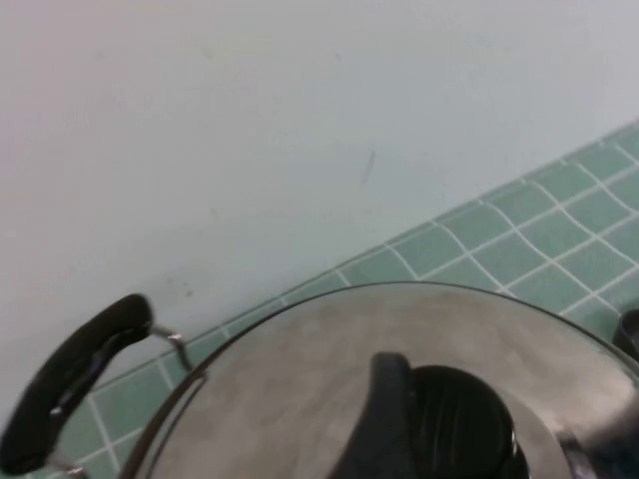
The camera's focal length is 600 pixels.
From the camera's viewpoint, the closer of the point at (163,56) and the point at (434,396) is the point at (434,396).
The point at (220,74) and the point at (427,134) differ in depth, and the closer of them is the point at (220,74).
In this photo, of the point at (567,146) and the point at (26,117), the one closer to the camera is the point at (26,117).
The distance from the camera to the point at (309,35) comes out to 34.0 cm.
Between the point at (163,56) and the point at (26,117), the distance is 7.1 cm.
